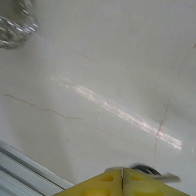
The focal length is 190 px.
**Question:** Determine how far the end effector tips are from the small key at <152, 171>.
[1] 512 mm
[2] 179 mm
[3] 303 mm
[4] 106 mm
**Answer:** 4

